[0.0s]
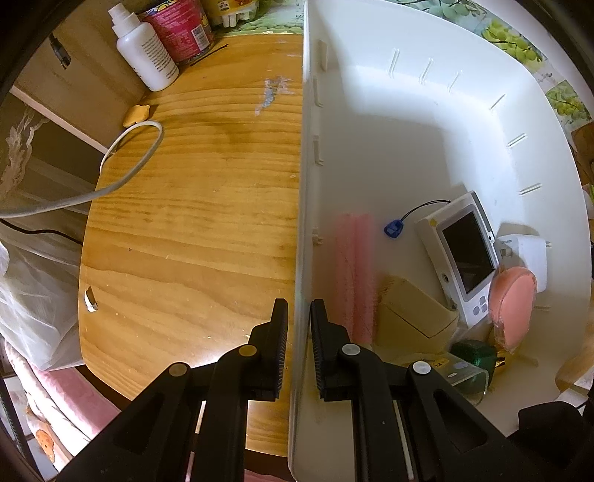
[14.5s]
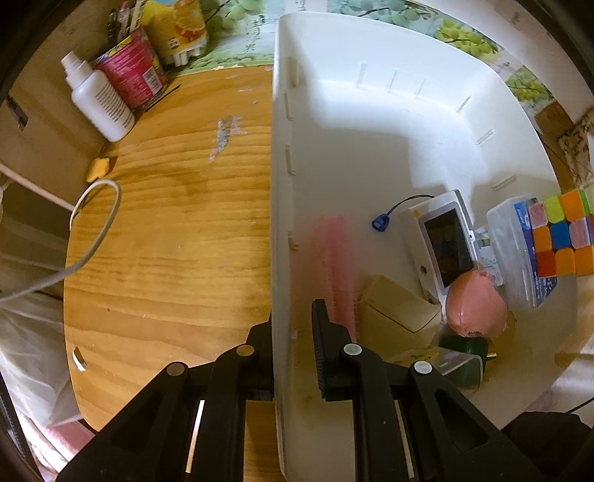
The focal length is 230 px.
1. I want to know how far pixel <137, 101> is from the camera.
179mm
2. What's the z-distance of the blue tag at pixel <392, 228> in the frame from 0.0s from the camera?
144mm
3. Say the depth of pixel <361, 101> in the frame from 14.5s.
195mm
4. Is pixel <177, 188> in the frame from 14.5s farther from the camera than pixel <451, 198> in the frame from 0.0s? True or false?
true
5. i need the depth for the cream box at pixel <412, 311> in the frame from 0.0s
127mm
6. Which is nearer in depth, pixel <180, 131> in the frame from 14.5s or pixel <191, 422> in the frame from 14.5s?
pixel <191, 422> in the frame from 14.5s
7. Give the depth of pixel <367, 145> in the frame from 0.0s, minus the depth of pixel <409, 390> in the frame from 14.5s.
98mm
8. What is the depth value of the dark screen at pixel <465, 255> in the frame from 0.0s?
124mm
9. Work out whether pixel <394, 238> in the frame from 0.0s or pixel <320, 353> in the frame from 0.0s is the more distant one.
pixel <394, 238> in the frame from 0.0s
